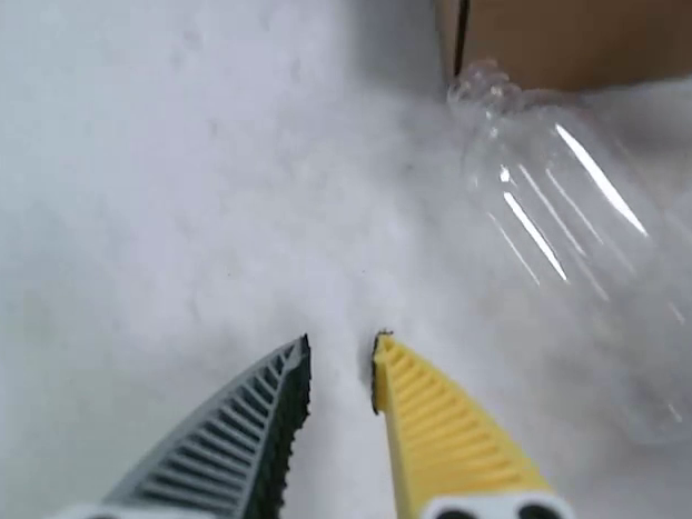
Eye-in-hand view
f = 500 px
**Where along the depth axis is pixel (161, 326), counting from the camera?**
17.2 centimeters

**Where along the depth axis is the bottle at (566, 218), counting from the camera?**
16.1 centimeters

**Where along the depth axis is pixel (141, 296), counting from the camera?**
17.6 centimeters

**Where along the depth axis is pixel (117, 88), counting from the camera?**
20.4 centimeters

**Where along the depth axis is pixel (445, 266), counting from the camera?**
16.3 centimeters

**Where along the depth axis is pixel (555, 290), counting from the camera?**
15.6 centimeters

